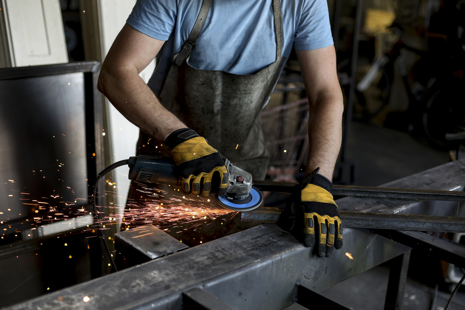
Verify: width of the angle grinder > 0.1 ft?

Yes.

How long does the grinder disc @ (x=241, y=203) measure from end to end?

0.4 ft, roughly.

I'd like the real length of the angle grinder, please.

It comes to about 1.2 ft.

